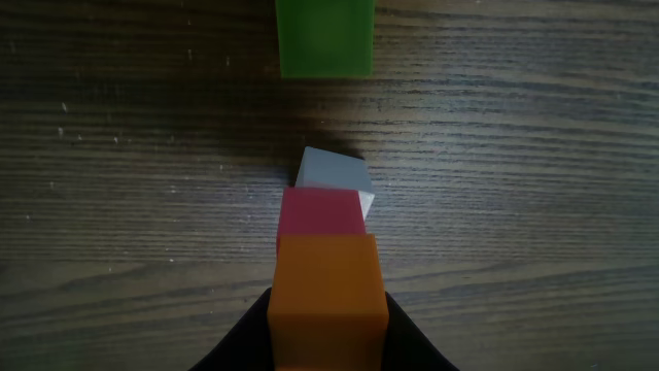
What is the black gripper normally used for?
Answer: It is used for grasping and holding objects.
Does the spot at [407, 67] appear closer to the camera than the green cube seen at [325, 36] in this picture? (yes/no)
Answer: No
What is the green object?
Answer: It is a plain green block.
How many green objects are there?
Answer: Just one.
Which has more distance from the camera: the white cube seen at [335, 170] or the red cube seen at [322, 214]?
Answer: white cube
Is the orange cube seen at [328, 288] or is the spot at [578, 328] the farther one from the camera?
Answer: spot at [578, 328]
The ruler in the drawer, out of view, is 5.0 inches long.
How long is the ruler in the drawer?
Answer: 5.0 inches
